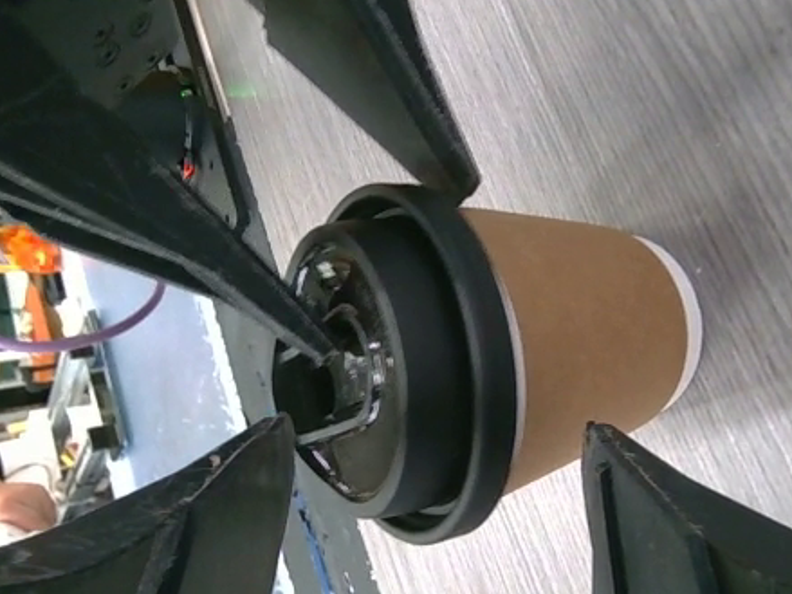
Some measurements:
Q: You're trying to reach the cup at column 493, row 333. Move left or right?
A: right
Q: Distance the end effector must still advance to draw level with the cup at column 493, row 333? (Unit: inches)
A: approximately 0.5 in
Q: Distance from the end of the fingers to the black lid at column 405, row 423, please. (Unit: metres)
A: approximately 0.010 m
